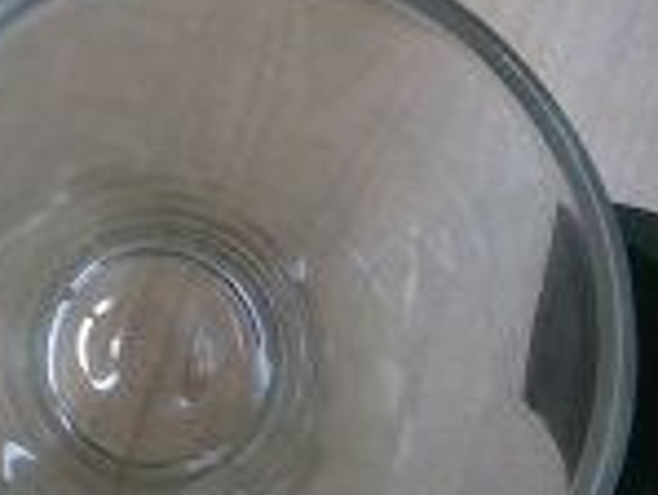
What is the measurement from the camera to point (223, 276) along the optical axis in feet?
0.581

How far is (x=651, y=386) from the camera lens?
0.309 feet

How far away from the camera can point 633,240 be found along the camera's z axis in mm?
95

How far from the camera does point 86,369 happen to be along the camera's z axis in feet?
0.567

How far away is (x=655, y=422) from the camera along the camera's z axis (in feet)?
0.310

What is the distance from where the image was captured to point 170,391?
0.176 metres

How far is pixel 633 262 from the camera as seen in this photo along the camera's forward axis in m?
0.095

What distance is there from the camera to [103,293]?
173 mm

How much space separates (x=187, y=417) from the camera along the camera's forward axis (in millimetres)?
177
